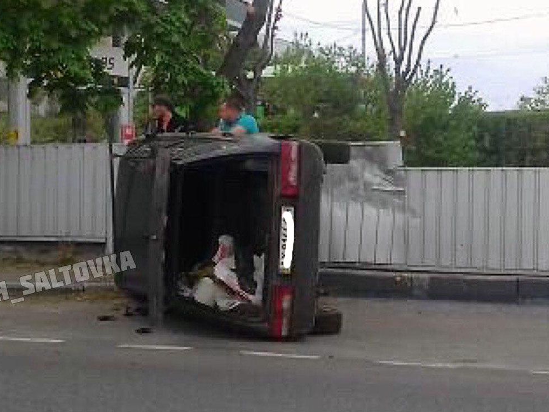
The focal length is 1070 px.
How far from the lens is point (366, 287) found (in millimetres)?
12266

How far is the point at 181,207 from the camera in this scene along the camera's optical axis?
1014 cm

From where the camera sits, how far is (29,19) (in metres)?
12.8

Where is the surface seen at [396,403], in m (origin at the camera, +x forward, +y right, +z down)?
(7.17, 0.82, 1.33)

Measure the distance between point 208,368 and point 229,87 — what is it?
6.94 metres

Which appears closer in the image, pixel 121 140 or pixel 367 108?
pixel 121 140

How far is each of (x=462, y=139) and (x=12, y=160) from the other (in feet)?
61.2

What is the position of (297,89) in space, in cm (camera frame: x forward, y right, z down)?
(3145, 68, -343)

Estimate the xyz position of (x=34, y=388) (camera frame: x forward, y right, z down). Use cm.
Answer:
(735, -166, 126)

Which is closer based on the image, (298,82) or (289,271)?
(289,271)

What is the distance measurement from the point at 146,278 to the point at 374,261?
3.51 meters

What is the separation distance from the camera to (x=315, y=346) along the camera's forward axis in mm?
9389

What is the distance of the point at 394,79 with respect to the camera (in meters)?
24.9

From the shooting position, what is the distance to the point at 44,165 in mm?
13757

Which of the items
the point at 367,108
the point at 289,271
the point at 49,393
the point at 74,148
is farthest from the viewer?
the point at 367,108

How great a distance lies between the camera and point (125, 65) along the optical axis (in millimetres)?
14707

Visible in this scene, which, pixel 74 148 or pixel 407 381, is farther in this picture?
pixel 74 148

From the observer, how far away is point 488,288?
39.2 feet

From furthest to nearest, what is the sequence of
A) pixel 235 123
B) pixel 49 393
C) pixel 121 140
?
pixel 121 140 → pixel 235 123 → pixel 49 393

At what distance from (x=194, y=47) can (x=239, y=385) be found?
7.65 m

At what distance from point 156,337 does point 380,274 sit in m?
3.55

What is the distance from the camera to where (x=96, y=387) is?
292 inches

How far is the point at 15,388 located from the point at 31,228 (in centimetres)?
661
